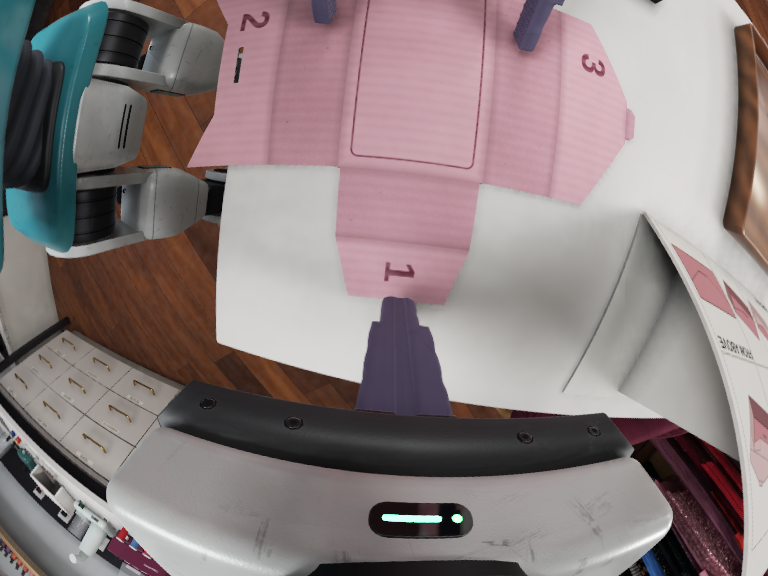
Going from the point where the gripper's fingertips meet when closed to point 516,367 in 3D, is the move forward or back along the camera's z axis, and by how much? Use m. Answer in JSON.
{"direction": "forward", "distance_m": 0.049}

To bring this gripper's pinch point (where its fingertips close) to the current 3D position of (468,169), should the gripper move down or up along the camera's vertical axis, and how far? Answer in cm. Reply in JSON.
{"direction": "up", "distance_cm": 10.0}

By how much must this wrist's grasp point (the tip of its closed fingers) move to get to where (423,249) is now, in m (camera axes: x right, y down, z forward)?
(0.020, -0.045, 0.012)

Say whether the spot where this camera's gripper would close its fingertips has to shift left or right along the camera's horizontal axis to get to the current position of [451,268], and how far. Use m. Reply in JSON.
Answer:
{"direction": "right", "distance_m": 0.041}

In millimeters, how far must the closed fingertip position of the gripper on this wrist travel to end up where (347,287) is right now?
47

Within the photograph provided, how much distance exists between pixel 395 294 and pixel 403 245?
1.51 inches

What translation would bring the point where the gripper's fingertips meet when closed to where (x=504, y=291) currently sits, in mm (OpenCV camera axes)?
(87, -15, 23)

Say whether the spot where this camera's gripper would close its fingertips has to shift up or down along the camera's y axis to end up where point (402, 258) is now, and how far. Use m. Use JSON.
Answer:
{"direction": "up", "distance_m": 0.039}

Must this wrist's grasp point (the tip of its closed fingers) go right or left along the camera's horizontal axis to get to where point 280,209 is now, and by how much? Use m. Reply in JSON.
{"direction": "left", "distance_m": 0.085}

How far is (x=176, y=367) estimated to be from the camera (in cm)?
133.1

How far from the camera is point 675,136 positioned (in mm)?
169

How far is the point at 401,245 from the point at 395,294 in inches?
1.50

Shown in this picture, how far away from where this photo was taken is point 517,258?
0.221 meters

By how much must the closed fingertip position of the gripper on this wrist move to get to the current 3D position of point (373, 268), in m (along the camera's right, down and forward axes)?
(-0.017, -0.032, 0.018)

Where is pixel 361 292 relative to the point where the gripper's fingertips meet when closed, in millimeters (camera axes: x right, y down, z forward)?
(-26, -14, 25)

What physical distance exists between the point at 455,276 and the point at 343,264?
3.30 inches

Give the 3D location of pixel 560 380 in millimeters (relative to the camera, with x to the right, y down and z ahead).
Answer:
(176, 92, 262)

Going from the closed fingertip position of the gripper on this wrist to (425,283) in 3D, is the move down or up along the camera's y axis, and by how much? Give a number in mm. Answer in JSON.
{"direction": "up", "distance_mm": 21}

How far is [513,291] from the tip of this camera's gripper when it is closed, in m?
0.098

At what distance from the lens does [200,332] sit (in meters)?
1.241
